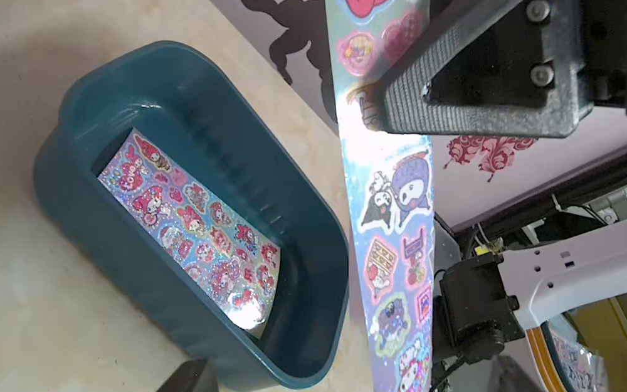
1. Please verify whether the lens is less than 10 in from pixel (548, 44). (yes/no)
Yes.
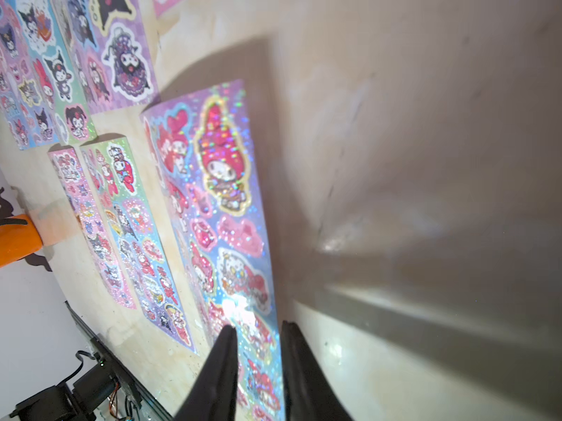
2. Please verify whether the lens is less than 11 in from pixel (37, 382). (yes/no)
No.
